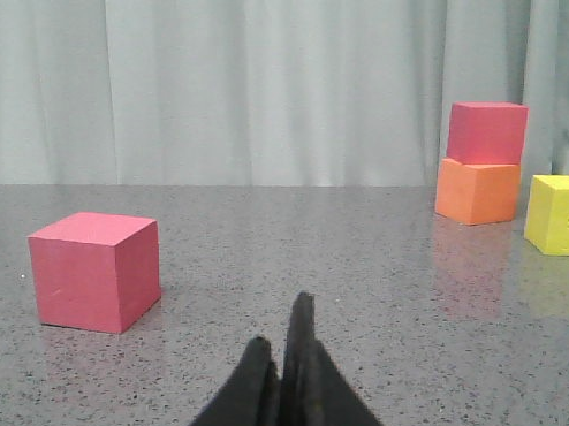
Q: How far back from the lens is the lone red cube seen at <96, 271> in mm?
A: 353 millimeters.
Q: Does the lone red cube seen at <96, 271> surpass 180 millimeters in width?
A: No.
